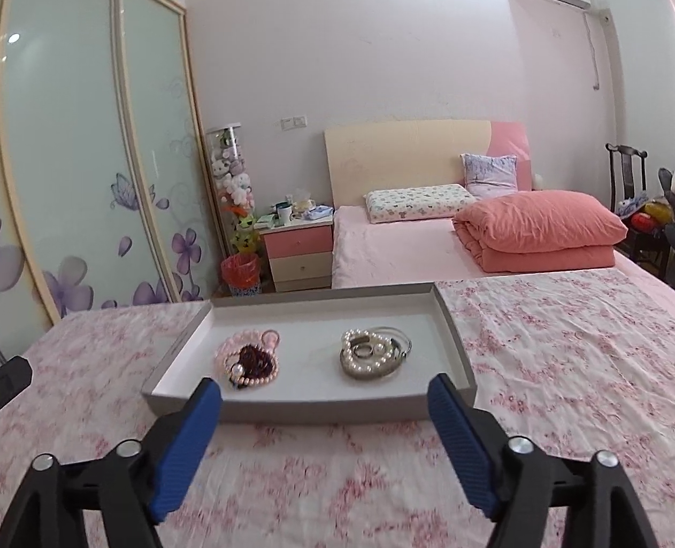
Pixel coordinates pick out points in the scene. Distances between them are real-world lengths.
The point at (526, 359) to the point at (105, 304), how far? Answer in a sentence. I'd say 1.44 m.
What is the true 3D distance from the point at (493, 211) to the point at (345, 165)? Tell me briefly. Looks like 1.21 m.
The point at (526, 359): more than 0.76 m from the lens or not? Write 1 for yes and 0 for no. 0
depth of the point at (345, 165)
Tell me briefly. 2.14 m.
